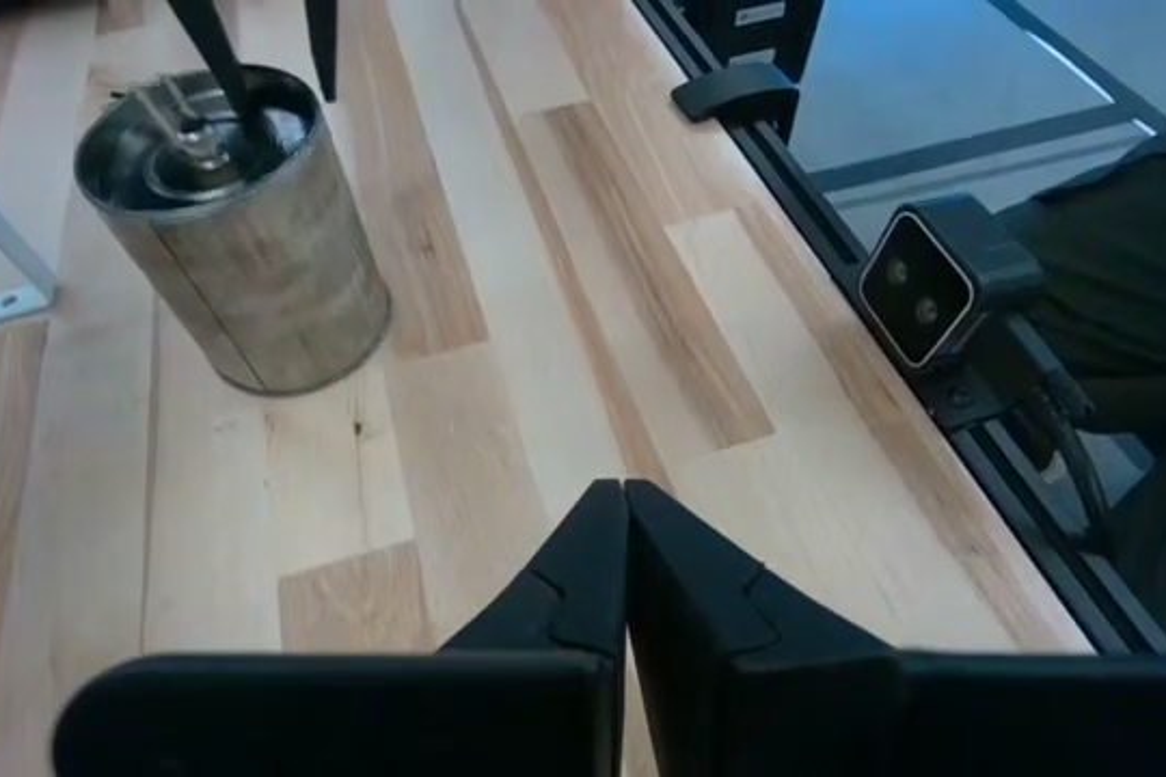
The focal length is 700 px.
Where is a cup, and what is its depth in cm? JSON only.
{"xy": [234, 227], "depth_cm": 21.4}
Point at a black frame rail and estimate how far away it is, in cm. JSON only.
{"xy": [817, 212], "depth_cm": 32.2}
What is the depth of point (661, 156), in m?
0.350
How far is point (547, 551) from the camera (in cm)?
8.0
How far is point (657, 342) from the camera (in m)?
0.285
